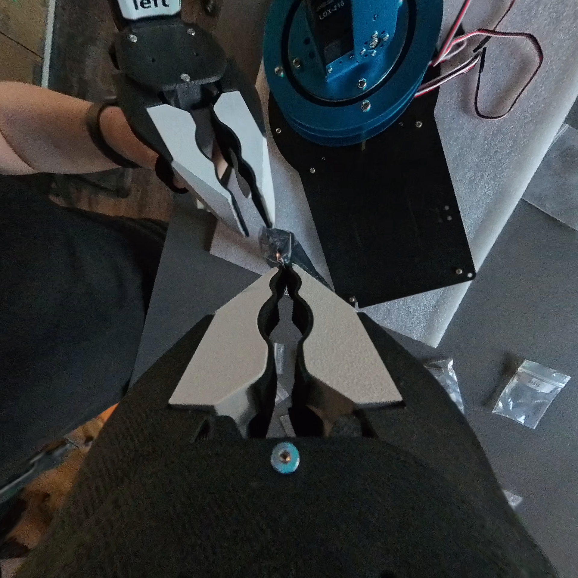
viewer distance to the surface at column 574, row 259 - 0.214 meters
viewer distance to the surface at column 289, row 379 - 0.304 meters
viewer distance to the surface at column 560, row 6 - 0.191 meters
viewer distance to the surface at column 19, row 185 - 0.276 meters
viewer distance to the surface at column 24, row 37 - 1.493 meters
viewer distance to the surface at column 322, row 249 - 0.261 meters
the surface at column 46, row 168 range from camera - 0.310 meters
